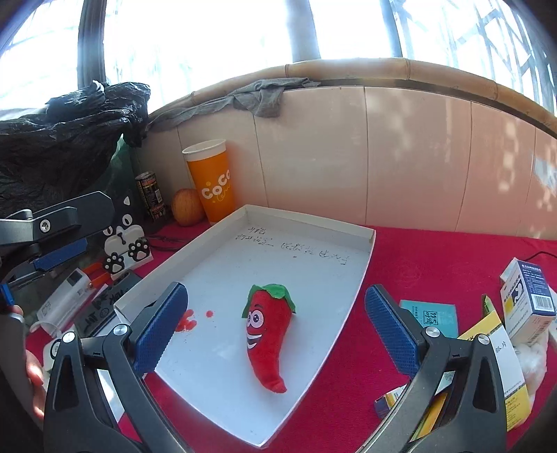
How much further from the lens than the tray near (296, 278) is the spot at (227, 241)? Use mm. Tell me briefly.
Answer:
96 millimeters behind.
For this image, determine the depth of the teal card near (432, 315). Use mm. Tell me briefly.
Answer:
Estimated at 168 millimeters.
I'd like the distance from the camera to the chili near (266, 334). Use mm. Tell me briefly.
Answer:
It's about 184 millimeters away.
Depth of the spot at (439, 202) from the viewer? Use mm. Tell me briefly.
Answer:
I'd say 305 millimeters.
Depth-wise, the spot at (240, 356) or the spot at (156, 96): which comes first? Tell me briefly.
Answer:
Closer: the spot at (240, 356)
